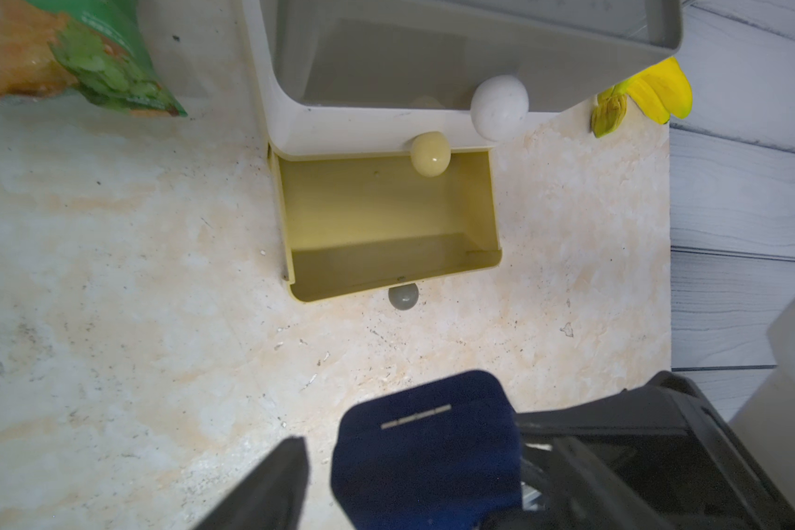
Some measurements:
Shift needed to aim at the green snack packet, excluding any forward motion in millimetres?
194 millimeters to the left and 116 millimeters up in the gripper's own frame.
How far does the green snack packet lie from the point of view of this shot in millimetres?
It's about 168 millimeters away.
